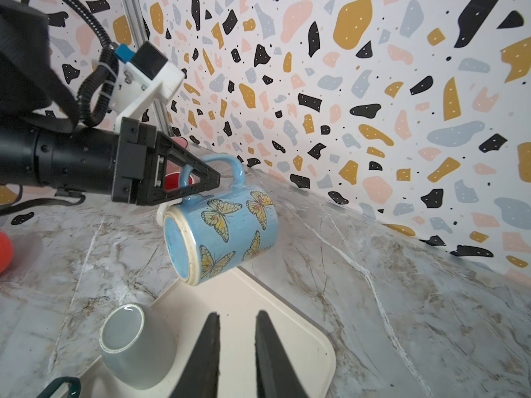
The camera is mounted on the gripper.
What's the forward offset of the blue butterfly mug near 221,229 from the fingertips along the tool axis in millimetres? No need to be exact.
121 mm.
Looking at the image, is the blue butterfly mug near 221,229 situated on the gripper's left or right?
Left.
